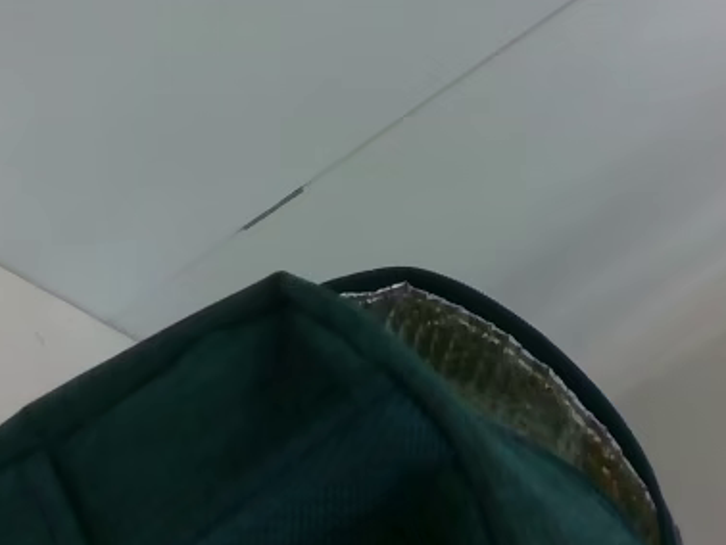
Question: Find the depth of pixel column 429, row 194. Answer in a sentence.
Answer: Seen from the camera, pixel column 429, row 194 lies at a depth of 77.7 cm.

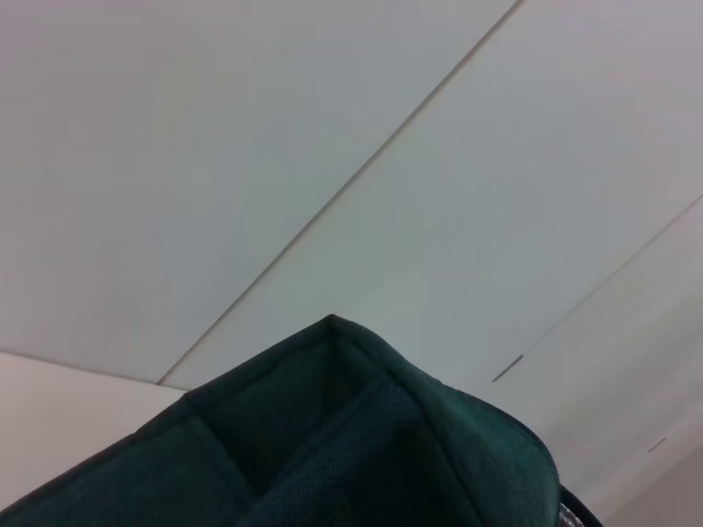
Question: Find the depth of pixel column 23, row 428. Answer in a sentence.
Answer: Seen from the camera, pixel column 23, row 428 lies at a depth of 34.5 cm.

